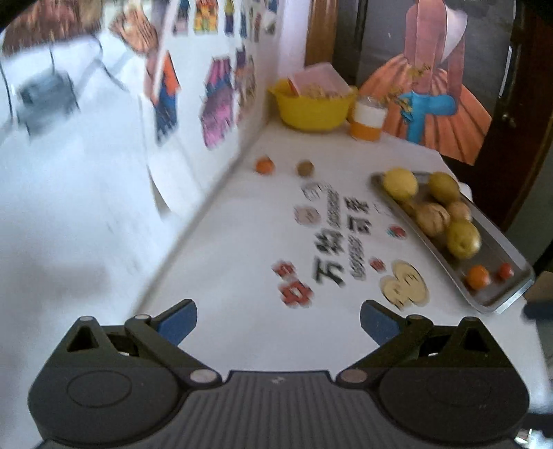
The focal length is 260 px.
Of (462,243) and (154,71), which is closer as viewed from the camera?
(154,71)

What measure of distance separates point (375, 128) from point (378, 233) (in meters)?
0.348

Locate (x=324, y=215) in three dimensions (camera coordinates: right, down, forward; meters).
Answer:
(0.062, -0.033, 0.336)

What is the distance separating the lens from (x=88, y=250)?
138mm

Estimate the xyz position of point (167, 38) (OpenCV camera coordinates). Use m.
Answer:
(-0.090, -0.162, 0.144)

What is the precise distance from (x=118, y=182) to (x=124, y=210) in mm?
24

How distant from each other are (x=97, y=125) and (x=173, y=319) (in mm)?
127

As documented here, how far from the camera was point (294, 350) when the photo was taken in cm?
19.8

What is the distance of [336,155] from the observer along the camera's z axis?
48.5 cm

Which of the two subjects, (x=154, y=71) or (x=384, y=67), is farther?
(x=384, y=67)

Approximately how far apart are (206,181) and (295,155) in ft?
0.767

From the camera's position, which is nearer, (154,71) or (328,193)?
(154,71)

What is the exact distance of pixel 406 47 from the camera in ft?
2.001

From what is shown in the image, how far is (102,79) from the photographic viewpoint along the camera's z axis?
4.21 inches

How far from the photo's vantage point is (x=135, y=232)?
190mm

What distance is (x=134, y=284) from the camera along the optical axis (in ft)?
0.651

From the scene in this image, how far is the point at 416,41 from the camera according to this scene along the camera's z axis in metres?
0.581

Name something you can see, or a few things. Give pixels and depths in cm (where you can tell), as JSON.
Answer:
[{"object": "small orange fruit", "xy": [265, 165], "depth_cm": 39.2}, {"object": "metal tray", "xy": [498, 304]}]
